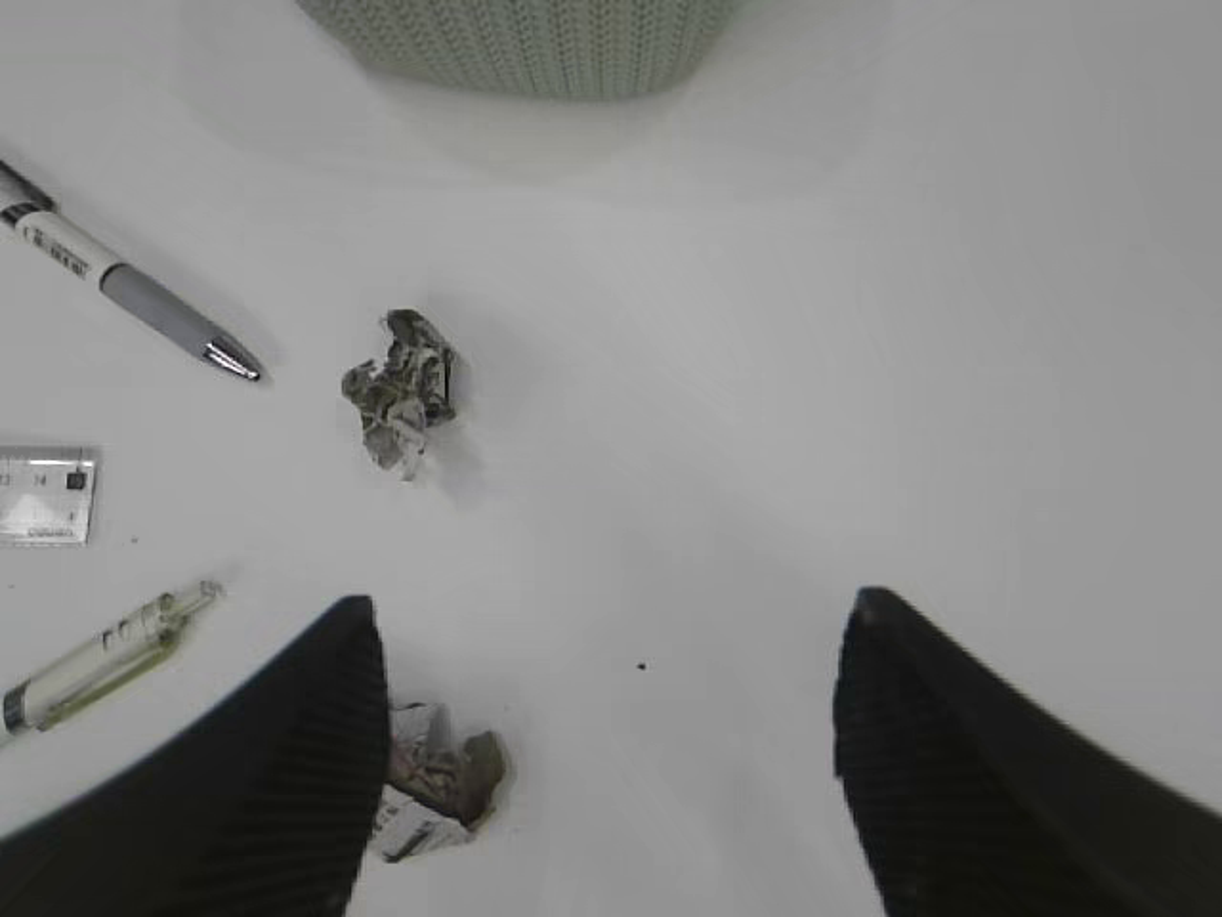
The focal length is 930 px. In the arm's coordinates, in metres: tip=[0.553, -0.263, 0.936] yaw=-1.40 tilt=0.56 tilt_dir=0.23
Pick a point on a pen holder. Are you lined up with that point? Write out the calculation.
Pen holder: at (558, 48)
Going straight down, the gripper lands at: (612, 576)
Offset right in the image ≈ -0.014 m
Offset up in the image ≈ 0.143 m
Image right, in the arm's axes = (cos(yaw), sin(yaw)) = (cos(-1.40), sin(-1.40)) = (0.170, -0.985)
Image up, in the arm's axes = (-sin(yaw), cos(yaw)) = (0.985, 0.170)
Move = offset right × image right + offset up × image up = -0.014 × (0.170, -0.985) + 0.143 × (0.985, 0.170) = (0.138, 0.038) m
New position = tip + move = (0.553, -0.263) + (0.138, 0.038) = (0.691, -0.225) m
Distance to move = √(0.138² + 0.038²) = 0.143 m
Lined up (within 0.02 m)? 0.143 ≥ 0.02, so no
